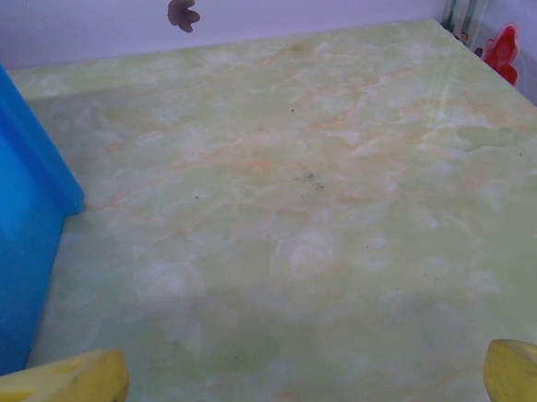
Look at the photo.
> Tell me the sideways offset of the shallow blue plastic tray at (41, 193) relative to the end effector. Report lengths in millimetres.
In the left-right direction, the shallow blue plastic tray at (41, 193) is displaced from the claw by 141 mm left.
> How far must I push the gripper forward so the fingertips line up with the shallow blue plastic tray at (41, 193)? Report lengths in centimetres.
Along the gripper's pointing direction, the shallow blue plastic tray at (41, 193) lies ahead of the fingertips by 11.3 cm.
